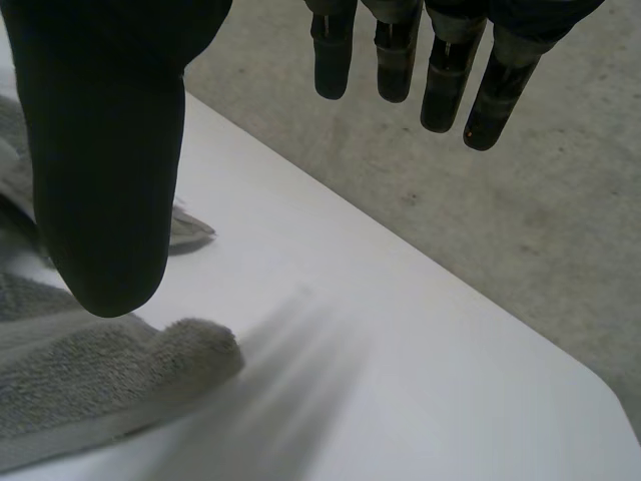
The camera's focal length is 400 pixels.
camera range to the spot at pixel x=424, y=394 (cm) ... 37.5
the spot at pixel x=333, y=336 depth (cm) ... 38.6
depth at the spot at pixel x=358, y=378 (cm) ... 35.0
foreground pick, the spot at pixel x=579, y=361 vs the spot at pixel x=460, y=458 ... spot at pixel x=460, y=458
the spot at pixel x=424, y=394–the spot at pixel x=358, y=378 distance (cm) ... 7.4
the spot at pixel x=154, y=373 depth (cm) ... 25.3
measured depth of the spot at pixel x=474, y=157 (cm) ... 65.0
estimated 3D distance, the spot at pixel x=154, y=373 to the spot at pixel x=579, y=361 (cm) ... 68.8
